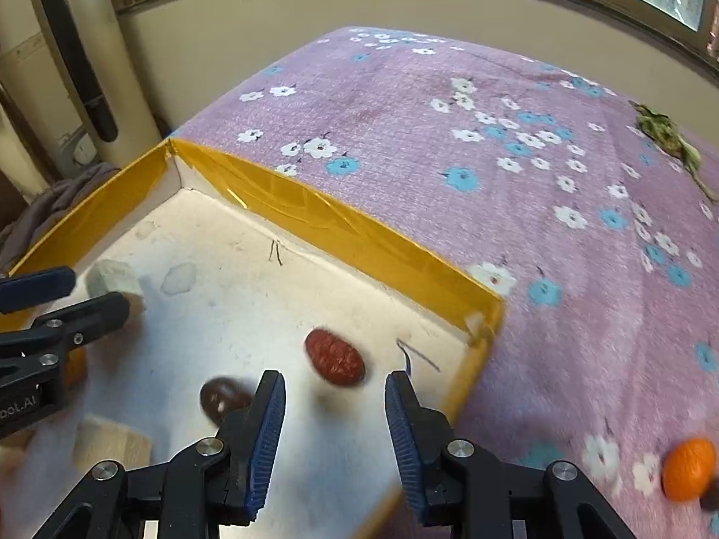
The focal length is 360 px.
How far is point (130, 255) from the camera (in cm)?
20.3
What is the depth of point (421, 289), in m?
0.156
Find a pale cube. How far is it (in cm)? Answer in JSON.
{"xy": [111, 276], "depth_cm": 16.0}
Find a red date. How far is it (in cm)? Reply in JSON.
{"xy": [334, 355], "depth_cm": 14.9}
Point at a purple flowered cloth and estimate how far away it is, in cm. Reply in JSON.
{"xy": [537, 145], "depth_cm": 24.9}
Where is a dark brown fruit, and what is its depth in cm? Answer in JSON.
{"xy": [223, 397], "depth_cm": 13.1}
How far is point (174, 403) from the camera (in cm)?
15.0
